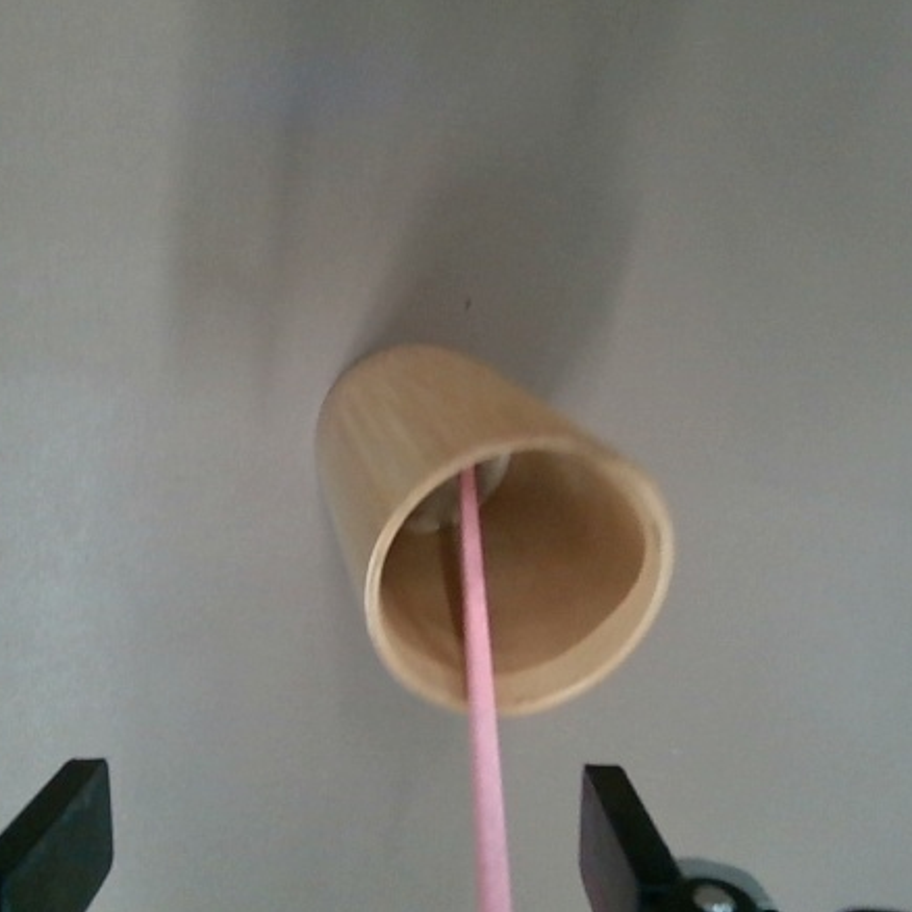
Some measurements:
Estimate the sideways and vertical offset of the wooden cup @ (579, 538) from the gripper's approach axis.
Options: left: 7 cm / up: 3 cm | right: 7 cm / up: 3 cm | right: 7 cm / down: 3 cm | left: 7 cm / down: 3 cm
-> right: 7 cm / up: 3 cm
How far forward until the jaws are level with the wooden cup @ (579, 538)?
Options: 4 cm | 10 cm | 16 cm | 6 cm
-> 10 cm
